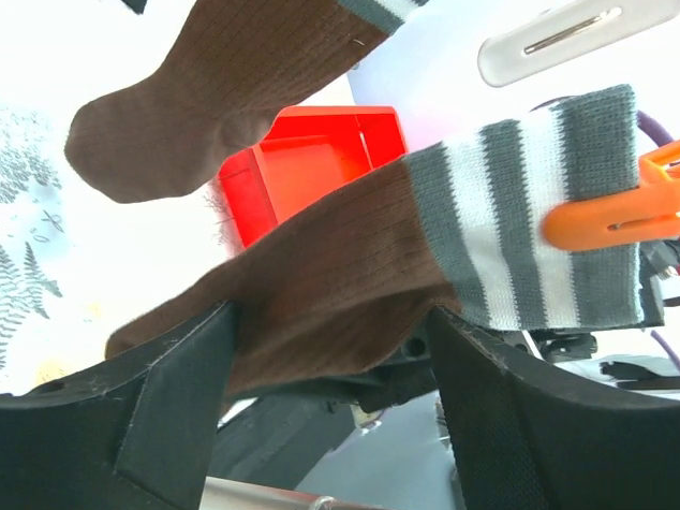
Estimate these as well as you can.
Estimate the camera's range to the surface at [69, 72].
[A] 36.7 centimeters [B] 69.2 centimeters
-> [A] 36.7 centimeters
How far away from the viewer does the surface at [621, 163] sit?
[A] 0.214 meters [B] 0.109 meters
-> [B] 0.109 meters
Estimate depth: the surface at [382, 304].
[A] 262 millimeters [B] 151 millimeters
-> [B] 151 millimeters
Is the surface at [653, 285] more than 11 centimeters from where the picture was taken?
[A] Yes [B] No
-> [A] Yes
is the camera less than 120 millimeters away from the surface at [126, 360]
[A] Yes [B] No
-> [A] Yes
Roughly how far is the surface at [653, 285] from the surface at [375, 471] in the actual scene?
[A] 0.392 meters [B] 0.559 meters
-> [B] 0.559 meters
